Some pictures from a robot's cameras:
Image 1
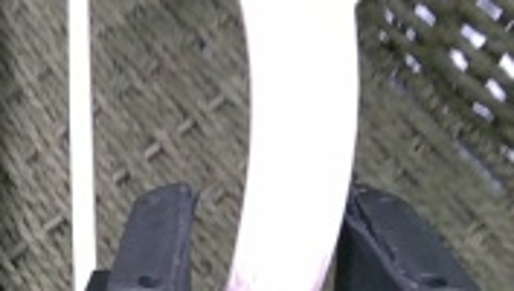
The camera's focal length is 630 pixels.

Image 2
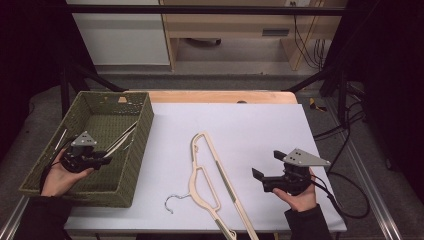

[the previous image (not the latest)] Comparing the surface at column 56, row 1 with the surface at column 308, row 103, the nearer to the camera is the surface at column 308, row 103.
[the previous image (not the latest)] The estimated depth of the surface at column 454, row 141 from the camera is 192 mm.
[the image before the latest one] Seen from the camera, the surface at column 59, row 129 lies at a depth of 194 mm.
